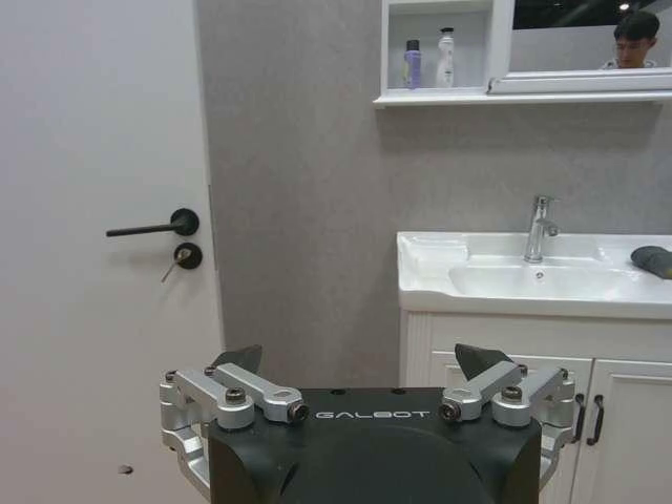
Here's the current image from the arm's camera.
Say whether the surface at (125, 292) sits closer to the lens than the towel at pixel (653, 260) does.
A) No
B) Yes
B)
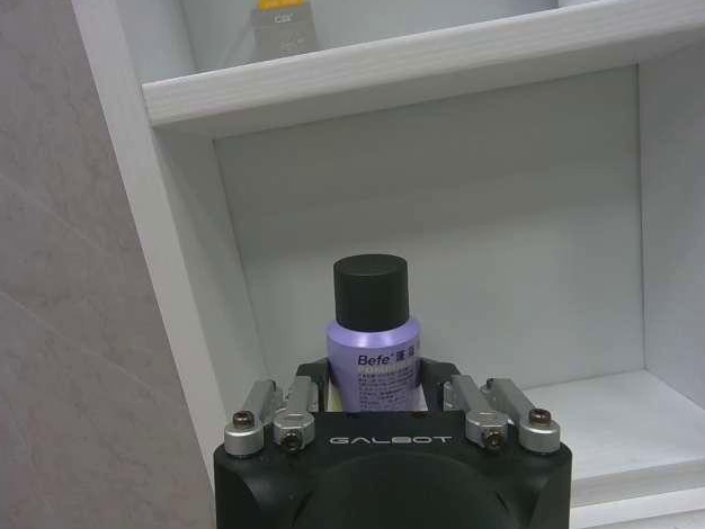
Say whether the surface at (202, 259) sits closer to the lens than the surface at (335, 254) does.
A) Yes
B) No
A)
